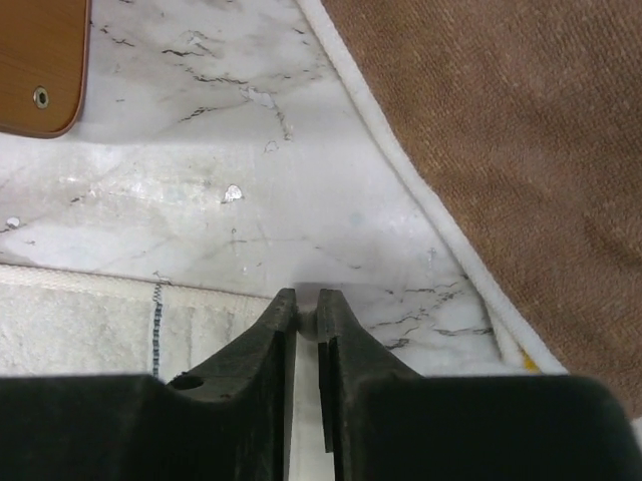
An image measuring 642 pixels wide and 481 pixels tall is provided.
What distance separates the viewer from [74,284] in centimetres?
15.7

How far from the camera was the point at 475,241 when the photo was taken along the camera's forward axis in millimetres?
142

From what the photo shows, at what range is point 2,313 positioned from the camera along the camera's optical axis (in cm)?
16.0

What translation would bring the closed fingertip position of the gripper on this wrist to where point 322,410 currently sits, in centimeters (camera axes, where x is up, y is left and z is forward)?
(-4.1, -0.4, 0.4)

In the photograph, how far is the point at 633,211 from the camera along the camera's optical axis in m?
0.129

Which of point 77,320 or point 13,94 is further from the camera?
point 77,320

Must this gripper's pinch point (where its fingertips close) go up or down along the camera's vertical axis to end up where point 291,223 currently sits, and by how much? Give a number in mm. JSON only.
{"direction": "up", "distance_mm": 25}

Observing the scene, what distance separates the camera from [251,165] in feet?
0.492

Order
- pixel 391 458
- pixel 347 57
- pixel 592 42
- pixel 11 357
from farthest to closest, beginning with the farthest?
pixel 11 357
pixel 347 57
pixel 592 42
pixel 391 458

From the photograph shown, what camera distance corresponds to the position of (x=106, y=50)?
147 millimetres

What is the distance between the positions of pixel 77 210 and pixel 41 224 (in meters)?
0.014

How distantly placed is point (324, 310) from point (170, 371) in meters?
0.075

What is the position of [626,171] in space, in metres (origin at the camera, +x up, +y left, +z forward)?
(0.021, -0.092, 0.127)

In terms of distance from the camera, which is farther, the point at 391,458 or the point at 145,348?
the point at 145,348

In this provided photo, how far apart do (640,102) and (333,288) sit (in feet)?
0.350

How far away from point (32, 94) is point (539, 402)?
0.146m

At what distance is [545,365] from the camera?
143mm

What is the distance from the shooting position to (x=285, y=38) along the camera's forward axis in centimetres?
14.4

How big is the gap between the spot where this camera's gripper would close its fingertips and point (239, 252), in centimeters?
3.0

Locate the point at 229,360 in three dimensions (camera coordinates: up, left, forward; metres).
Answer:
(-0.023, 0.018, 0.085)

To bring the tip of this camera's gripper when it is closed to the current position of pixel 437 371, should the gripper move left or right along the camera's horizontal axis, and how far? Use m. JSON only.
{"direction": "right", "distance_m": 0.046}

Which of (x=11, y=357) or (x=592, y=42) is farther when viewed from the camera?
(x=11, y=357)

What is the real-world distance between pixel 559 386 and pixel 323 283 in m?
0.122

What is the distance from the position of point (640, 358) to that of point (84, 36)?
209 millimetres

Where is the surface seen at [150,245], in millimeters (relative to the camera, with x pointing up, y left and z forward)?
(-2, 60, 155)

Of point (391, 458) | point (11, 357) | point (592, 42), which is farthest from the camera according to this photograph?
point (11, 357)

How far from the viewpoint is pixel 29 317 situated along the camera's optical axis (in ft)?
0.523
